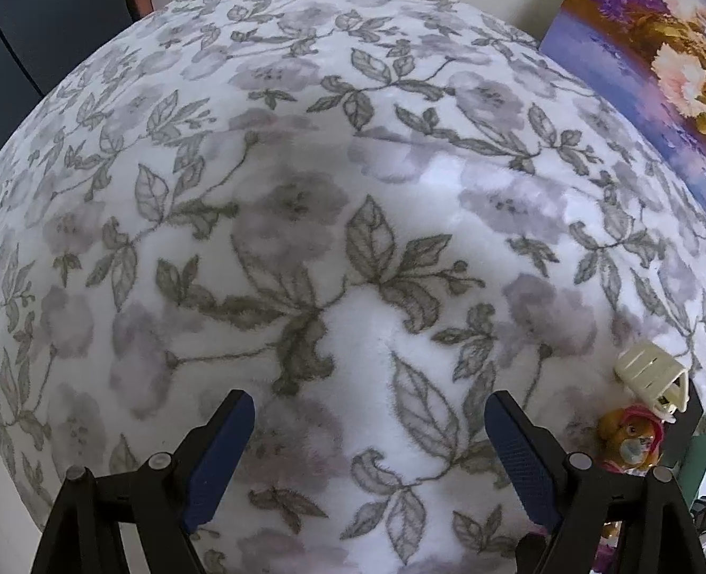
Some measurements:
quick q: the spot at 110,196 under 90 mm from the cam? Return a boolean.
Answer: False
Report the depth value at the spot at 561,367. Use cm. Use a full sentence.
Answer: The spot at 561,367 appears at a camera distance of 15.2 cm.
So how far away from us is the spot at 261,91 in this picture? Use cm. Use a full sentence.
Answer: The spot at 261,91 is at a depth of 20.9 cm.
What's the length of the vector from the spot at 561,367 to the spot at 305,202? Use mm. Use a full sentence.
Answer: A straight line from the spot at 561,367 to the spot at 305,202 would be 172 mm long.
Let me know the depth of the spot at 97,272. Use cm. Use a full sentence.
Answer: The spot at 97,272 appears at a camera distance of 16.3 cm.
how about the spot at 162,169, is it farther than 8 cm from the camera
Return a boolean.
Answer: True
